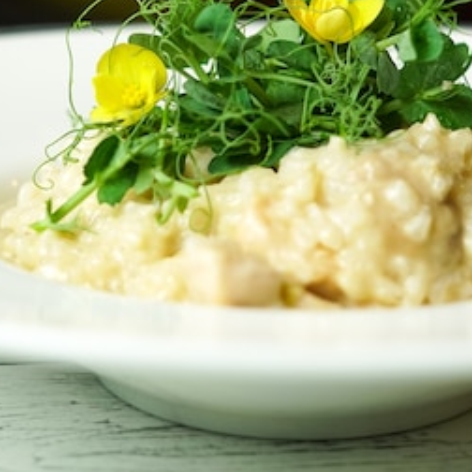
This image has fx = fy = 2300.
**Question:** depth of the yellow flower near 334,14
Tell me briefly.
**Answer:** 53.9 centimeters or so.

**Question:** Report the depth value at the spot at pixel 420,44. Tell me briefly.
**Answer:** Looks like 54.2 centimeters.

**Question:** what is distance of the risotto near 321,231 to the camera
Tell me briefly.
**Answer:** 49.0 centimeters, roughly.

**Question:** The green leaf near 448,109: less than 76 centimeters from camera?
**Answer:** Yes

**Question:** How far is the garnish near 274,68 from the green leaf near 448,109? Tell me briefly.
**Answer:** Approximately 4.3 centimeters.

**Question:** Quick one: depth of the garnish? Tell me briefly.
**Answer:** The garnish sits about 54.7 centimeters away.

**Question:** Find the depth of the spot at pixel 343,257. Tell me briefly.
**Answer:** Depth: 48.8 centimeters.

